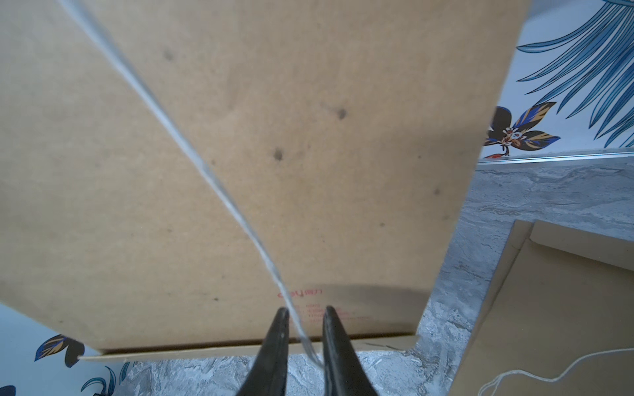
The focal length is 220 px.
[request] Depth estimate for the point at (212, 54), please. Use millimetres.
[reply] around 54 mm
[request] Range to the point at (165, 152)? Use millimetres.
[reply] around 70 mm
[request] Estimate the true distance between the point at (221, 134) and the point at (54, 305). Use millimetres.
[reply] around 158 mm
[request] how much behind the point at (238, 157) is the point at (559, 88)
Use millimetres.
[reply] around 275 mm
[request] how far away is the point at (54, 305) from the camera in this shot
Use millimetres.
[reply] around 129 mm
[request] Estimate the camera's range to the point at (450, 331). Use millimetres.
[reply] around 287 mm
[request] From this vantage point, how far off is the point at (221, 134)? Use millimetres.
[reply] around 66 mm
